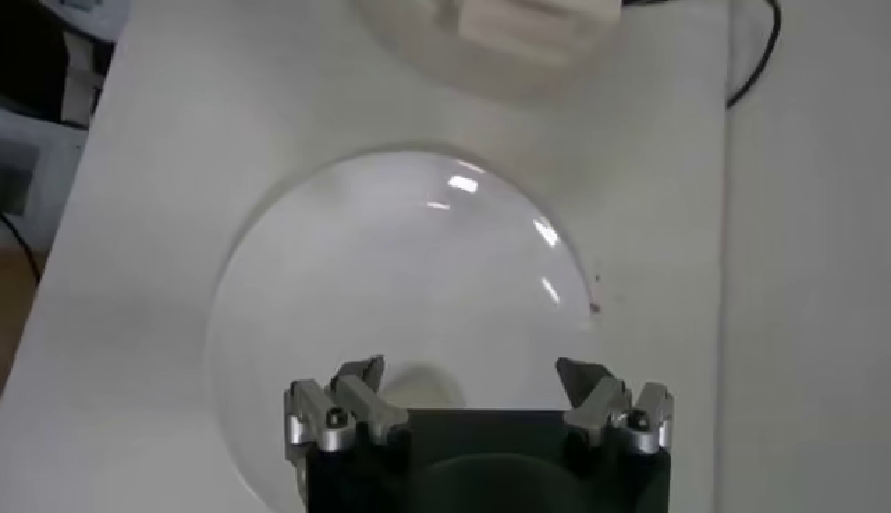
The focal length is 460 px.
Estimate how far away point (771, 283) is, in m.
0.43
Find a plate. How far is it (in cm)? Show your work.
Position in the image: (348, 279)
Opposite edges: (211, 378), (568, 240)
Apparent span = √((568 − 211)² + (378 − 240)²) = 383 px
True span ≈ 31.9 cm
Distance = focal length × true span / apparent span = 460 × 31.9 / 383 = 38.3 cm
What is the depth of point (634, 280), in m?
0.45
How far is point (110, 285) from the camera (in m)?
0.34
